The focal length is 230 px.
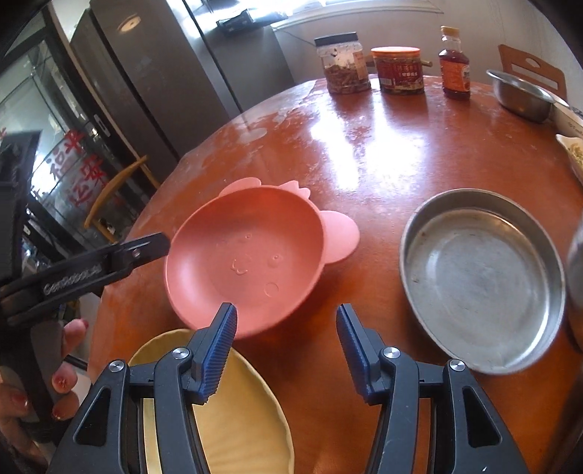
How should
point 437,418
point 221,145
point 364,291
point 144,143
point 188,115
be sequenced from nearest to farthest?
point 437,418 → point 364,291 → point 221,145 → point 188,115 → point 144,143

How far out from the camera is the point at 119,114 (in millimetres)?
963

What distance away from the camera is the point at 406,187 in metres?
0.193

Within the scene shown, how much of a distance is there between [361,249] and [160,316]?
19.2 centimetres

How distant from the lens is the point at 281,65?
39.26 inches

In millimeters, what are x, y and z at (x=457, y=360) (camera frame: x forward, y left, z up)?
(63, -66, -47)

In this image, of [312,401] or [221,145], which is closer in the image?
[312,401]

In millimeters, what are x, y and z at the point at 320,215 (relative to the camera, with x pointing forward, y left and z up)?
(162, -21, 15)

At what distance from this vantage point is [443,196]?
14.5 centimetres

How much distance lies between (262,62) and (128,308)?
3.715ft

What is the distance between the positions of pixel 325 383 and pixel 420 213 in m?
0.129

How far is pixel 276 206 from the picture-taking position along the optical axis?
0.199m

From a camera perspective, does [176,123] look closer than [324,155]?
No

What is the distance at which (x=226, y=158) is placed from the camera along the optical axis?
35.1cm

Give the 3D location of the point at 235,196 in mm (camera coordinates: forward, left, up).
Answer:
(216, 54, 40)

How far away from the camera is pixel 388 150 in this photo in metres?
0.237

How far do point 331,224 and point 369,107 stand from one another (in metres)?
0.294

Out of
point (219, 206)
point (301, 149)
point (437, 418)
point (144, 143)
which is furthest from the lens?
point (144, 143)

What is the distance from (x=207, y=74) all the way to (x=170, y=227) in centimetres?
69.2

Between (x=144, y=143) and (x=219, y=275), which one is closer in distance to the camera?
(x=219, y=275)

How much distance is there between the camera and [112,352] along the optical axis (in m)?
0.174

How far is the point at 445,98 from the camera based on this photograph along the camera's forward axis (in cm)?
30.0

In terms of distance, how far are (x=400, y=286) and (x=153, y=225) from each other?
330 millimetres
